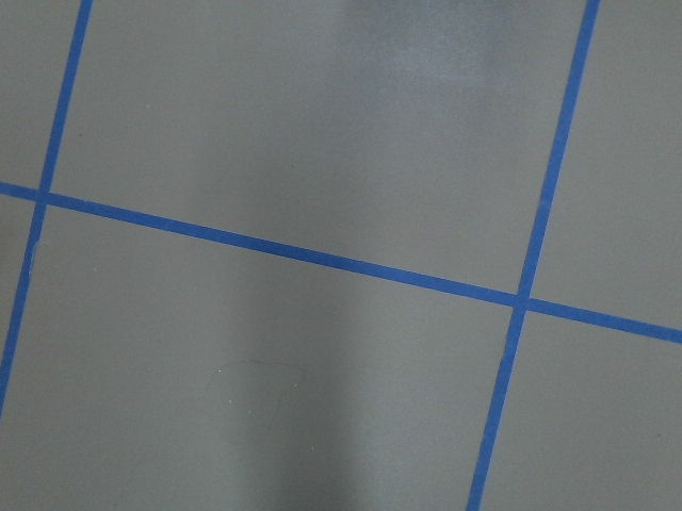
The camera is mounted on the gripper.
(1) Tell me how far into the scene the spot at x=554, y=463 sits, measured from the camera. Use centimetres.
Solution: 39.0 centimetres.
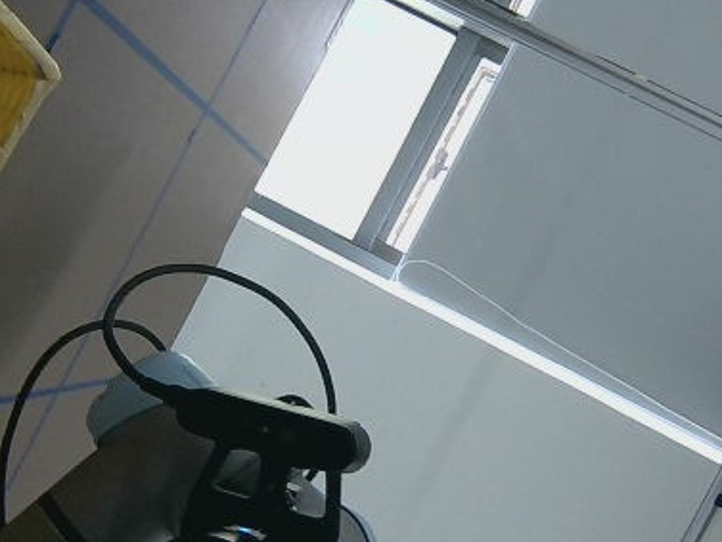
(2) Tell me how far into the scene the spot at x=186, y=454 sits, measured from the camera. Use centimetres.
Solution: 49.7 centimetres.
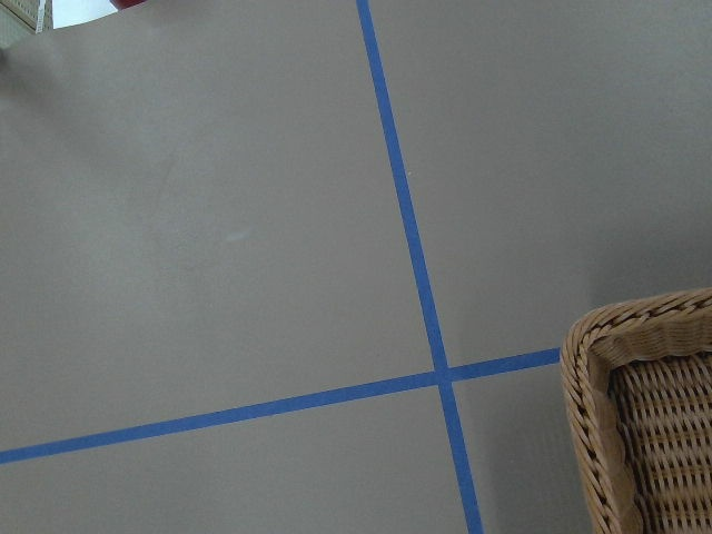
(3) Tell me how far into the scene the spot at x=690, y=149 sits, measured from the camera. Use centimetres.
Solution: 37.8 centimetres.
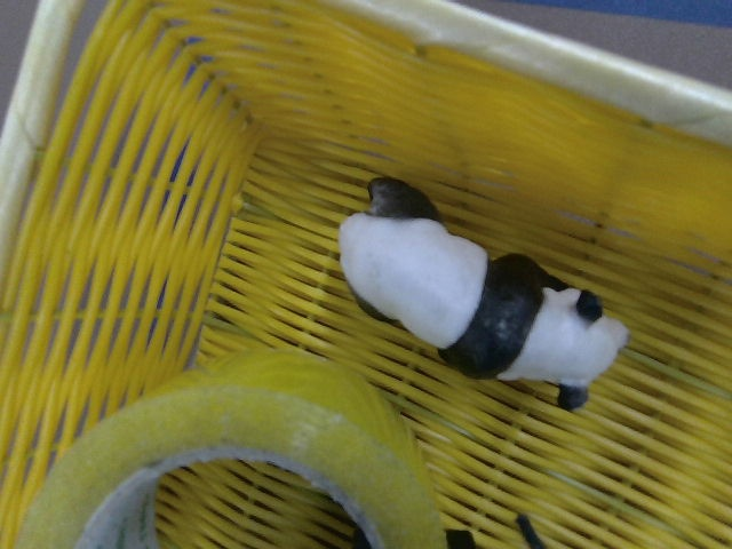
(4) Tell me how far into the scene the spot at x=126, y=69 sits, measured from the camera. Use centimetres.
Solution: 14.1 centimetres.
